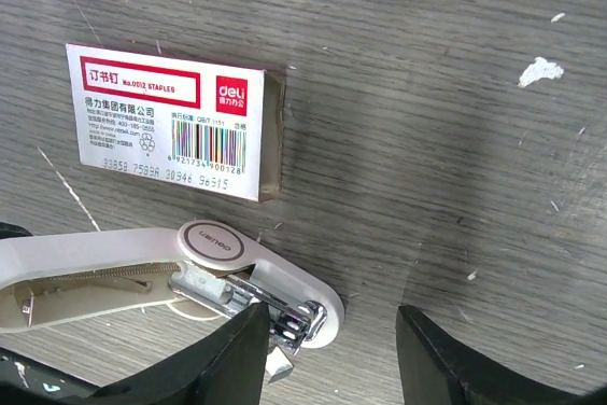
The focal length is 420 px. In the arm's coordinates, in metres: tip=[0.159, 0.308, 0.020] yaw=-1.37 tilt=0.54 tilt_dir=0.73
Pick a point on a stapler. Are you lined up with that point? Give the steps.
Stapler: at (205, 269)
Spot straight below the gripper: (336, 307)
Error right in the picture ≈ -0.042 m
Error up in the picture ≈ 0.017 m
Picture right, in the arm's axes = (cos(yaw), sin(yaw)) = (cos(-1.37), sin(-1.37)) = (0.199, -0.980)
Picture up, in the arm's axes = (-sin(yaw), cos(yaw)) = (0.980, 0.199)
Move = error right * picture right + error up * picture up = -0.042 * (0.199, -0.980) + 0.017 * (0.980, 0.199) = (0.008, 0.045) m
Target = tip + move = (0.159, 0.308) + (0.008, 0.045) = (0.167, 0.353) m
Distance to move = sqrt(0.008^2 + 0.045^2) = 0.046 m
Lined up (within 0.02 m)? 0.046 >= 0.02, so no
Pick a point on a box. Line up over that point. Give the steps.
Box: at (195, 124)
Spot straight below the gripper: (336, 307)
Error right in the picture ≈ -0.040 m
Error up in the picture ≈ 0.063 m
Picture right, in the arm's axes = (cos(yaw), sin(yaw)) = (cos(-1.37), sin(-1.37)) = (0.199, -0.980)
Picture up, in the arm's axes = (-sin(yaw), cos(yaw)) = (0.980, 0.199)
Move = error right * picture right + error up * picture up = -0.040 * (0.199, -0.980) + 0.063 * (0.980, 0.199) = (0.054, 0.052) m
Target = tip + move = (0.159, 0.308) + (0.054, 0.052) = (0.213, 0.360) m
Distance to move = sqrt(0.054^2 + 0.052^2) = 0.075 m
Lined up already (within 0.02 m)? 0.075 >= 0.02, so no
